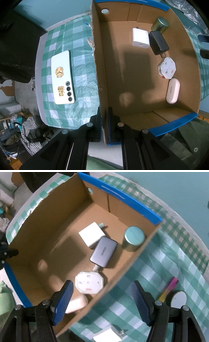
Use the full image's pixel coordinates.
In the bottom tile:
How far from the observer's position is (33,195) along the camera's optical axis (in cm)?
32.5

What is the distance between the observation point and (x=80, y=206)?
0.29 meters

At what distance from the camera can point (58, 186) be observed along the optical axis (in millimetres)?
180

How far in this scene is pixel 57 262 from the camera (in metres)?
0.27

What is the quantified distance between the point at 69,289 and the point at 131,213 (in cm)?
18.7

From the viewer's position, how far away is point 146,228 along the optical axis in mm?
210

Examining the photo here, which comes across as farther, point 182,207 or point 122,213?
point 182,207

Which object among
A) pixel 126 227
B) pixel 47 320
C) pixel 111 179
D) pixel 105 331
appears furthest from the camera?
pixel 111 179

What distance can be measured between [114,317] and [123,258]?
0.516 ft

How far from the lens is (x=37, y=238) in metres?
0.24

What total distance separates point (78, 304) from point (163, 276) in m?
0.23

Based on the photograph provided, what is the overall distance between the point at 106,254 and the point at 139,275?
0.10m

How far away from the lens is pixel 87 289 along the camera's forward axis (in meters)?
0.23

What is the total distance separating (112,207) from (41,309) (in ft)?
0.83

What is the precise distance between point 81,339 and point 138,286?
0.901ft

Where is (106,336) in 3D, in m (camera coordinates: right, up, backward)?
(0.007, -0.200, -0.204)

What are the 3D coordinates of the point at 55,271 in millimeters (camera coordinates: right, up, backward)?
(-136, -41, -264)

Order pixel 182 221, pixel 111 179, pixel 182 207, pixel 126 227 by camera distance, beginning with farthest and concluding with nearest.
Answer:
pixel 111 179 → pixel 182 221 → pixel 182 207 → pixel 126 227

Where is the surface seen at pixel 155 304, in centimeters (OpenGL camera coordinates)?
(4.2, -3.9, -7.1)

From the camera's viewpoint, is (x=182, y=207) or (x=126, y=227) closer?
(x=126, y=227)

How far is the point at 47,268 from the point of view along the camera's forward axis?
267 millimetres

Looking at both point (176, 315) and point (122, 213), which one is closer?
point (176, 315)

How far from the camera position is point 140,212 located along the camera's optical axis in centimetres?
17.4
